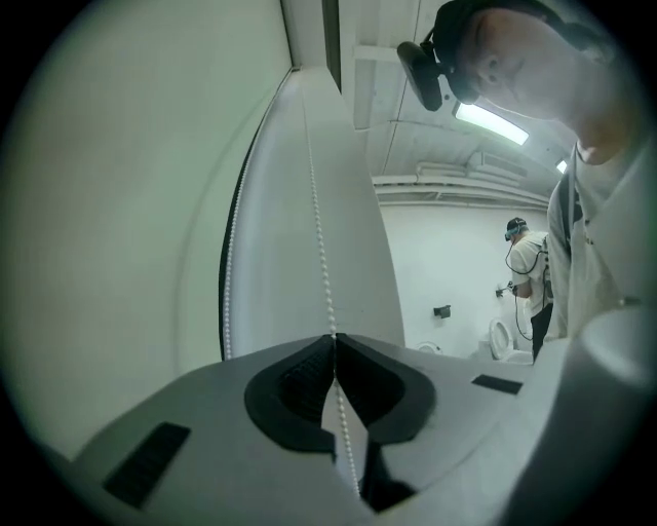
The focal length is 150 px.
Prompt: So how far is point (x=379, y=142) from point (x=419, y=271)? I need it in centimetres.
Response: ~153.3 centimetres.

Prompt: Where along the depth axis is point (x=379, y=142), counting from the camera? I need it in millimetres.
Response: ~1404 millimetres.

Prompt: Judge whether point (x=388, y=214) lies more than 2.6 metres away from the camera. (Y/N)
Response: N.

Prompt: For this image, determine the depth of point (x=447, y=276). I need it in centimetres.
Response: ~162.5 centimetres.

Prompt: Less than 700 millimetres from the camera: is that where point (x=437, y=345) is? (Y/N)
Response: N.

